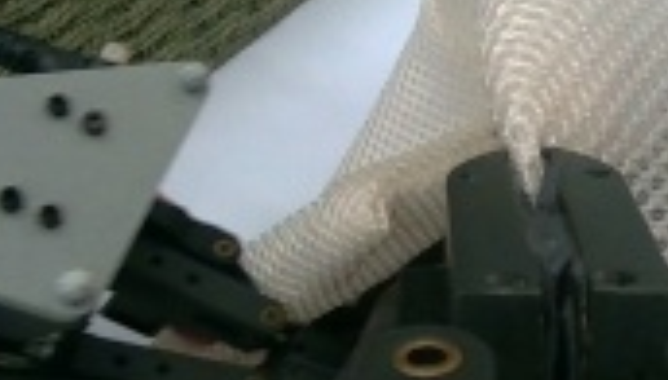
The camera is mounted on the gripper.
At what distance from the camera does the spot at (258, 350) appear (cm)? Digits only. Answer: 23.7
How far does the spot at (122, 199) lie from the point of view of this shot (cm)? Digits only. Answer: 17.0
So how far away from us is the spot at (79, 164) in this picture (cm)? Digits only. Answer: 16.8
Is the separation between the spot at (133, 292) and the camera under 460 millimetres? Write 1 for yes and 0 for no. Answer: 1
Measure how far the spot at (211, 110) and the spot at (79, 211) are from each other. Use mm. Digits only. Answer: 221
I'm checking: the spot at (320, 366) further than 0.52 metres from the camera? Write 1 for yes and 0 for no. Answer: 0
